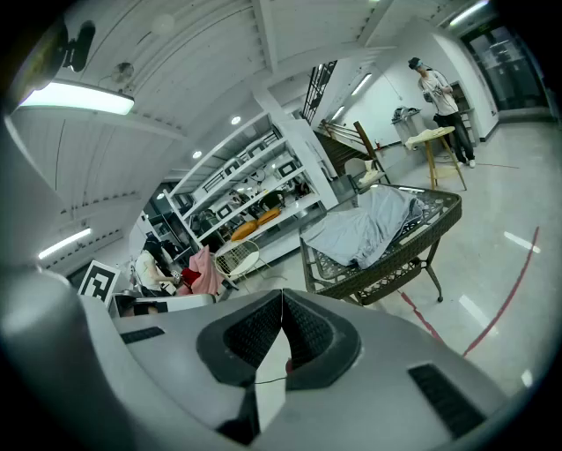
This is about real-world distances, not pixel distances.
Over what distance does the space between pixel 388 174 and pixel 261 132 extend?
8.555 ft

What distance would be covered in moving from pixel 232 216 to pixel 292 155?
1264mm

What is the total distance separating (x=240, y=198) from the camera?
209.4cm

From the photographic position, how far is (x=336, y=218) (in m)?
0.68

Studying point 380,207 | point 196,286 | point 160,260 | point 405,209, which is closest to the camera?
point 405,209

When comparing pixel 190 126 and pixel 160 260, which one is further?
pixel 160 260

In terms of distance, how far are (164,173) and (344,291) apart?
3.46m

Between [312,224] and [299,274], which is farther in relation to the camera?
[299,274]

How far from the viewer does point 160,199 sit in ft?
13.37

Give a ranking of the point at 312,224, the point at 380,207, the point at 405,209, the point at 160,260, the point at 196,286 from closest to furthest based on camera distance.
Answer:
the point at 405,209 → the point at 380,207 → the point at 312,224 → the point at 196,286 → the point at 160,260

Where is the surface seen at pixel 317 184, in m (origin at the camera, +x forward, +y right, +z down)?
(1.910, 0.546, -0.605)

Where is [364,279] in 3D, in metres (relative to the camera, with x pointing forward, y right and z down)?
(0.317, 0.227, 0.148)

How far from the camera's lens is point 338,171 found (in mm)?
3805

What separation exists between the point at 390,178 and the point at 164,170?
4517 millimetres

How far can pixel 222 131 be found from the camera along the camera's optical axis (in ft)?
6.88

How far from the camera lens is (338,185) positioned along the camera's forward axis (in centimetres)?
333.8

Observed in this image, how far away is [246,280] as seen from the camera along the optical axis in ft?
6.79

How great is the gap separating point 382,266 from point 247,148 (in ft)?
6.07

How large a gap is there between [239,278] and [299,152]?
7.564ft

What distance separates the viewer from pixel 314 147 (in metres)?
3.67

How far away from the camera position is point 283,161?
1.74 metres

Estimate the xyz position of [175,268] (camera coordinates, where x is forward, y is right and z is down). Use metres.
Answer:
(3.506, -3.340, 1.380)

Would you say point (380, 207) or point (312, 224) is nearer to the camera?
point (380, 207)
